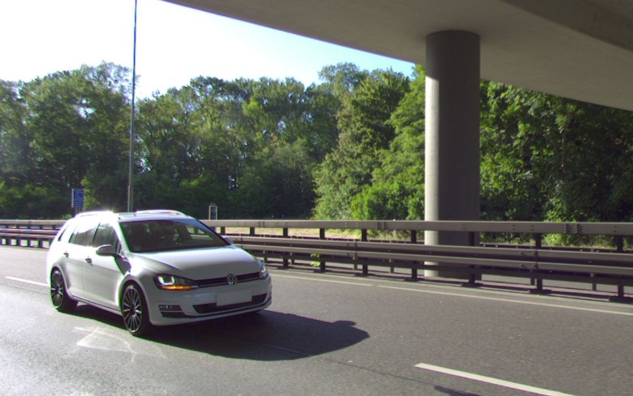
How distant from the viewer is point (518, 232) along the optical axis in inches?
352

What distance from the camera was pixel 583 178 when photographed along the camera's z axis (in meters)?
24.7

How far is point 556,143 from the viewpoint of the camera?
25201 mm

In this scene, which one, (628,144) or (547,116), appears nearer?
(547,116)

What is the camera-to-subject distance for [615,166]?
79.7 ft

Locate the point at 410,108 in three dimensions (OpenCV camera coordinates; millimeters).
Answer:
(7786, -7147, 44876)

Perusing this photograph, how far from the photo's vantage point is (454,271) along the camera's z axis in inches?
396

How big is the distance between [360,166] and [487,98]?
24.6m

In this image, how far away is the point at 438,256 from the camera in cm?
994

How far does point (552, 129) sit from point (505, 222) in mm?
17922

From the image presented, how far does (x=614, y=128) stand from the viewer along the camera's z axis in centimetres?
2589

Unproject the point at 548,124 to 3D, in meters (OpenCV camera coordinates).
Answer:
(10.85, -3.35, 24.73)

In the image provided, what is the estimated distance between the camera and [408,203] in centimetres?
3353

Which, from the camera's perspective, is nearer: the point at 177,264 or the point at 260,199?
the point at 177,264

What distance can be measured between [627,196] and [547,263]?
61.6 ft

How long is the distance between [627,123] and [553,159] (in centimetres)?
359

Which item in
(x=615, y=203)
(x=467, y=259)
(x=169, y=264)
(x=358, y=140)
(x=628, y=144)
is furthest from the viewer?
(x=358, y=140)

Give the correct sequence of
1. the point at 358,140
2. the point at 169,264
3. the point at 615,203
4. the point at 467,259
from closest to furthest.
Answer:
the point at 169,264 < the point at 467,259 < the point at 615,203 < the point at 358,140

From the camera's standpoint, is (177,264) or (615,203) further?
(615,203)

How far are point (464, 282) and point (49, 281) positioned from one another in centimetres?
699

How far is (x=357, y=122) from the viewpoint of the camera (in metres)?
51.9

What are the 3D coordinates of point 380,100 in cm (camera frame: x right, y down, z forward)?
(620, -892, 5190)

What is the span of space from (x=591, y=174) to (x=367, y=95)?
29.9 metres
